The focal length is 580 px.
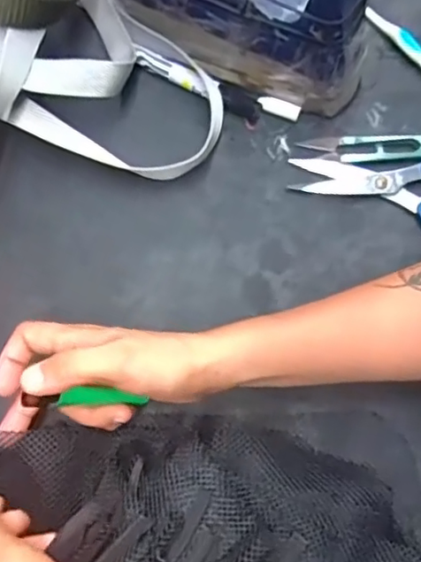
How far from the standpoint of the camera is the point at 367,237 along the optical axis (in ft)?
1.44

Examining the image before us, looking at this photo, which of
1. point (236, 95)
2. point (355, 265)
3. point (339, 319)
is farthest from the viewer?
point (236, 95)

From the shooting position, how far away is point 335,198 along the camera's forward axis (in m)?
0.45

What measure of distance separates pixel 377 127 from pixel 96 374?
0.30 m

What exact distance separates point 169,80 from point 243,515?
0.34 m

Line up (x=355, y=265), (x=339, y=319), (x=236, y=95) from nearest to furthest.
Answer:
(x=339, y=319) < (x=355, y=265) < (x=236, y=95)

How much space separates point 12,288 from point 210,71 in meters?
0.23

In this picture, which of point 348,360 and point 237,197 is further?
point 237,197

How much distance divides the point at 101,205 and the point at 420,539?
0.33m

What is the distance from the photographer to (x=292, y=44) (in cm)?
41.9

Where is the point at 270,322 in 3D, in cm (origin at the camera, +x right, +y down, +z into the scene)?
(3.8, 2.7, 35.3)

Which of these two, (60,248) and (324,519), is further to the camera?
(60,248)

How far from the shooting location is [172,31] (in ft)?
1.52

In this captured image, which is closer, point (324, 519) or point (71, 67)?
point (324, 519)

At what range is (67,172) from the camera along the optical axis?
17.99 inches

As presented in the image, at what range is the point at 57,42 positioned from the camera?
0.53 metres

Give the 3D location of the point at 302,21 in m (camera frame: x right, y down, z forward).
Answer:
(0.063, -0.173, 0.398)

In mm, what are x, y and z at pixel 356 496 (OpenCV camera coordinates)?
(96, 142, 365)

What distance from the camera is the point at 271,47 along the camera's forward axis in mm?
431

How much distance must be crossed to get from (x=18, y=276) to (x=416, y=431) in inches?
12.45

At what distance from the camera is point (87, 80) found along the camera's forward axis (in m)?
0.45

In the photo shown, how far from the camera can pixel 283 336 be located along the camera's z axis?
1.124 ft

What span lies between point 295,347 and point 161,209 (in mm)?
171
